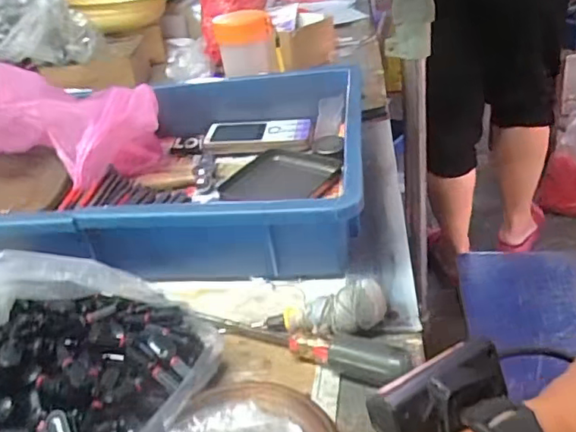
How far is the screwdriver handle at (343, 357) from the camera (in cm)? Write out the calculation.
Edges: (290, 336), (407, 373)
Actual span: about 7.8 cm
Span in the image = sqrt((407 - 290)^2 + (373 - 336)^2) = 123 px
Focal length: about 550 px
Distance = focal length * actual span / span in the image = 550 * 7.8 / 123 = 34.9 cm
